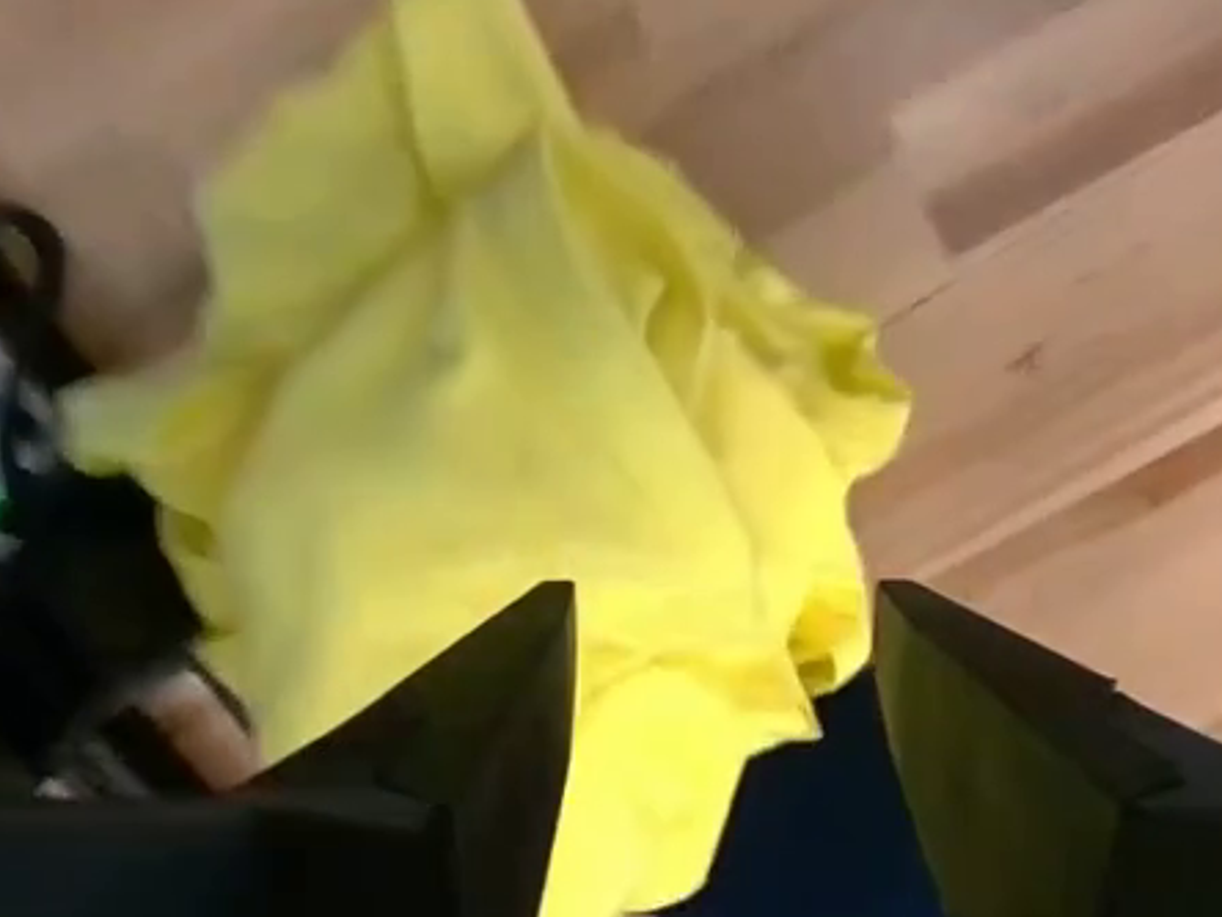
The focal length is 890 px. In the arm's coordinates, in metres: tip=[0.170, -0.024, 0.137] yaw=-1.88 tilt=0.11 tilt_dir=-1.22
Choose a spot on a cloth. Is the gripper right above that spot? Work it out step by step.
Cloth: pixel (510, 392)
Spot straight below the gripper: (677, 472)
Gap right in the picture ≈ -0.032 m
Gap up in the picture ≈ 0.017 m
Picture right, in the arm's axes = (cos(yaw), sin(yaw)) = (cos(-1.88), sin(-1.88)) = (-0.304, -0.953)
Picture up, in the arm's axes = (-sin(yaw), cos(yaw)) = (0.953, -0.304)
Move = gap right * picture right + gap up * picture up = -0.032 * (-0.304, -0.953) + 0.017 * (0.953, -0.304) = (0.026, 0.025) m
New position = tip + move = (0.170, -0.024) + (0.026, 0.025) = (0.196, 0.001) m
Distance to move = sqrt(0.026^2 + 0.025^2) = 0.036 m
Lined up (within 0.02 m)? 0.036 >= 0.02, so no
